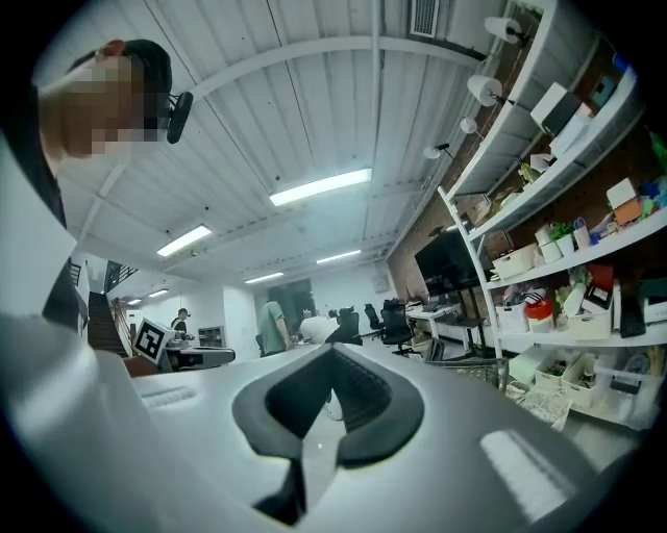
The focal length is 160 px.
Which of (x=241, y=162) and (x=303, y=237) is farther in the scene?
(x=303, y=237)

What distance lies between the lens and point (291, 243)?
3.557m

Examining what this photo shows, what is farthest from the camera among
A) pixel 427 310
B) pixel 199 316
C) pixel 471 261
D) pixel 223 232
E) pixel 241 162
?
pixel 199 316

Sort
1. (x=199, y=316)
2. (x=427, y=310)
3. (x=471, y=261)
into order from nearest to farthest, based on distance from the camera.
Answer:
(x=471, y=261), (x=427, y=310), (x=199, y=316)

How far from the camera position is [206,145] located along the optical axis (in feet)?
3.537

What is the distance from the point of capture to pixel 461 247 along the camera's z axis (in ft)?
4.533

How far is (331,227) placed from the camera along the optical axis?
10.960 ft

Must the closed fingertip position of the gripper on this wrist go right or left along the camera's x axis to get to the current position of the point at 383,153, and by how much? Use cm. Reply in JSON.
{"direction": "right", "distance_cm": 65.3}

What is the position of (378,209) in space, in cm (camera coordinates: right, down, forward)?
(91.6, -114.0, 304.3)

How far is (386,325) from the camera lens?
2862 mm

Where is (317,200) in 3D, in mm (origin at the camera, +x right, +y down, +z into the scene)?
(-267, -1045, 2402)

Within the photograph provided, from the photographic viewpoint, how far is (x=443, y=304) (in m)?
2.342

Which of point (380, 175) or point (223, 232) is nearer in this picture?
point (380, 175)

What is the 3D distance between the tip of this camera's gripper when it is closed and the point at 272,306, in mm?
1821

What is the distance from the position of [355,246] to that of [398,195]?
2.041m

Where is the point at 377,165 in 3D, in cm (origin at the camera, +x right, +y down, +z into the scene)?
(61.6, -141.7, 194.9)

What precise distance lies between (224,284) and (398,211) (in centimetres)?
469.6

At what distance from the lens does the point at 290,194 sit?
5.413ft

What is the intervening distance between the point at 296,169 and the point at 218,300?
370.4cm

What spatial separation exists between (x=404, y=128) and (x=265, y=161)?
1697 mm

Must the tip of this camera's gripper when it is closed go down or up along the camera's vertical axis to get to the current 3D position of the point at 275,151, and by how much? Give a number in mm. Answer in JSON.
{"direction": "up", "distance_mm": 1312}

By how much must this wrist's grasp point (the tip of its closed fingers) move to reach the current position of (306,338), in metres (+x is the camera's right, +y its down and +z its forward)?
(-0.386, 1.016, 2.034)

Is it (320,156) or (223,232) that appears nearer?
(320,156)

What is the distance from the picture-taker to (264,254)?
3.739 m

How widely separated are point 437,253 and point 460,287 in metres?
0.517

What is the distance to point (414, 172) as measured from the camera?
7.117 feet

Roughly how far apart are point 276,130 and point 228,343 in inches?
168.37
